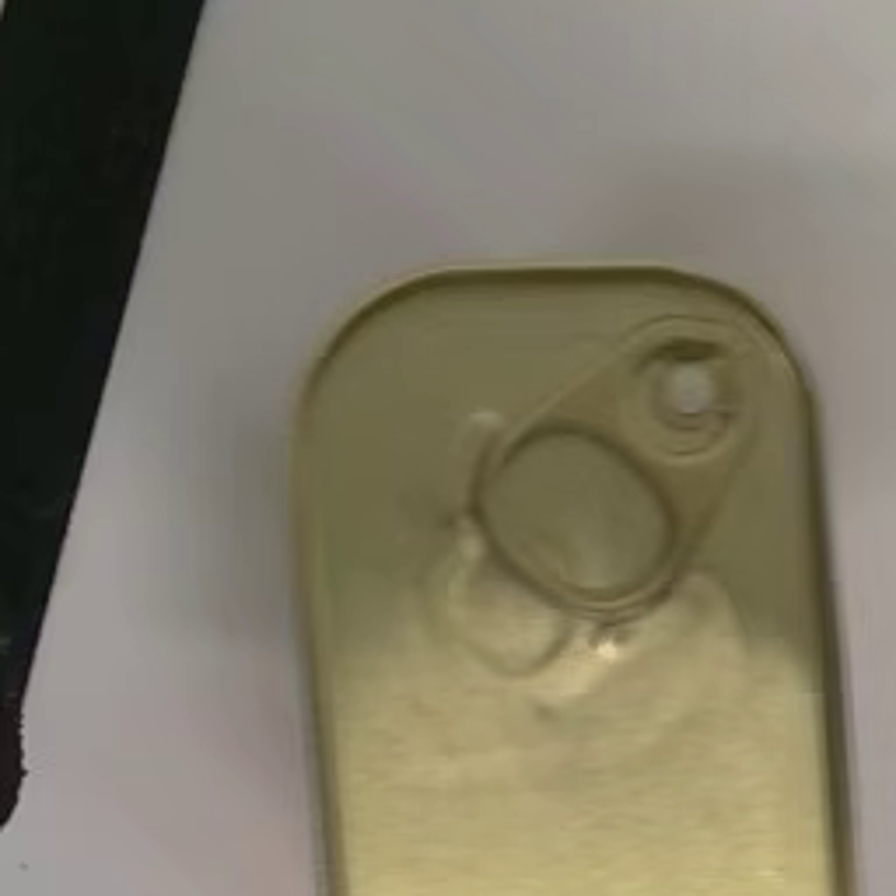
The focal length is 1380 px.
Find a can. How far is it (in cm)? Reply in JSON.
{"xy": [565, 582], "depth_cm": 16.8}
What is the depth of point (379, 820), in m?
0.166
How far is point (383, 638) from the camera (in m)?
0.166
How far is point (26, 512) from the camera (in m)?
0.175
